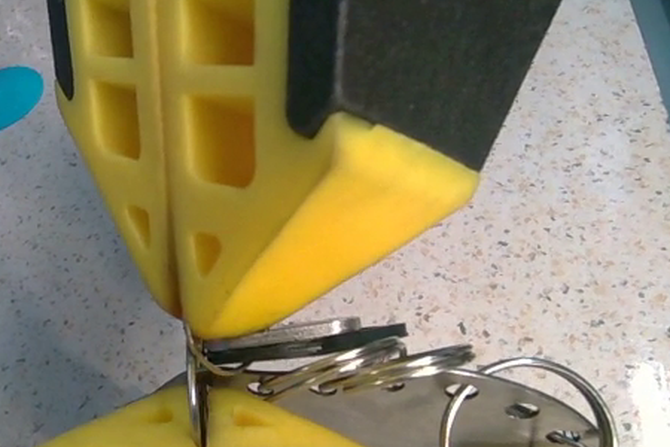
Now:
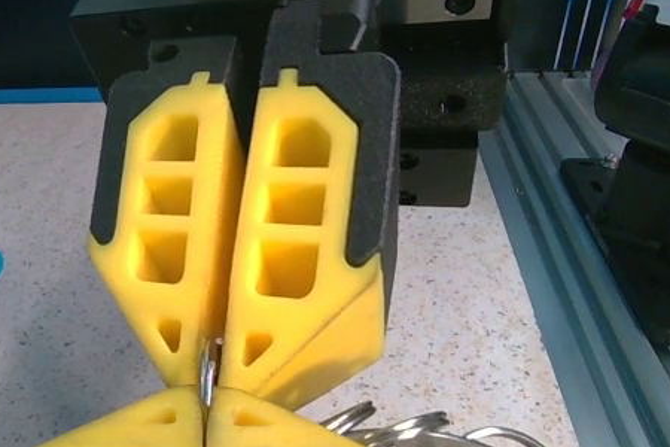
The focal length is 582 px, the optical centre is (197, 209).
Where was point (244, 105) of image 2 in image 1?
moved
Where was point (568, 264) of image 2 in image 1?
out of view
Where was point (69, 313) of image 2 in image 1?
hidden
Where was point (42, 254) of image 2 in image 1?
hidden
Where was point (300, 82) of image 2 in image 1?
out of view
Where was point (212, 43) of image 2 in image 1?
moved
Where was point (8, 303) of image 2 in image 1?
[53, 125]
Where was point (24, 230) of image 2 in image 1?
hidden
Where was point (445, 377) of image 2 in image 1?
[546, 170]
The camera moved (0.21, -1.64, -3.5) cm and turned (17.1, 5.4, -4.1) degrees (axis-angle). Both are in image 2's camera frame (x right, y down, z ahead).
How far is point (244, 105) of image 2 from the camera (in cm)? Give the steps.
Match in image 1: it moved, so can't triangulate
Depth ≈ 12.4 cm
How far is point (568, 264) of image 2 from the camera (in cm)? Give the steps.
Match in image 1: out of view, so can't triangulate
Depth ≈ 39.4 cm
